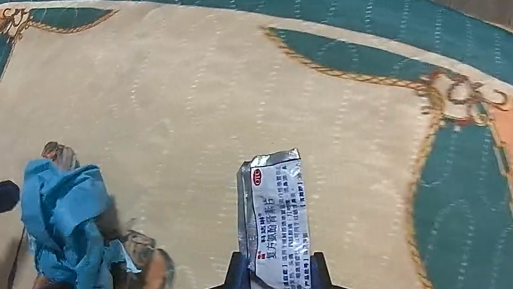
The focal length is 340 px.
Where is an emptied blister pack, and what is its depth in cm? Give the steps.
Location: (271, 204)
Edge pixels: (238, 230), (308, 226)
Span in pixels = √((308 − 238)² + (230 − 226)²) = 70 px
Real span ≈ 2.6 cm
Distance = focal length × real span ÷ span in pixels = 340 × 2.6 ÷ 70 = 12.6 cm
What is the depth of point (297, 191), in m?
0.125
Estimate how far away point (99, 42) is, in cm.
17.9
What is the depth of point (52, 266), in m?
0.119
